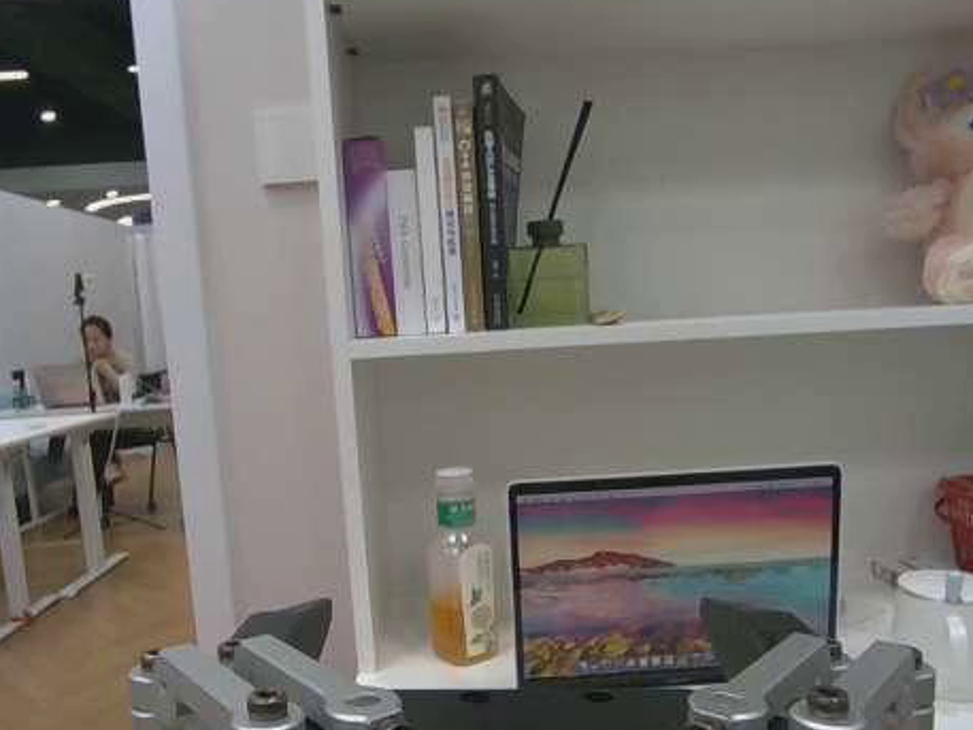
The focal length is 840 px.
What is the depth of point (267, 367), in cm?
106.2
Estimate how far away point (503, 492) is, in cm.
108.6
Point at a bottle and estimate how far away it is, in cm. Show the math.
Position in the image: (460, 556)
Edges: (456, 468), (464, 664)
Span in pixels = sqrt((464 - 456)**2 + (664 - 468)**2) = 196 px
Actual span ~ 20.4 cm
Depth = focal length * actual span / span in pixels = 840 * 20.4 / 196 = 87.4 cm
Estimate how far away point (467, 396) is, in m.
1.069
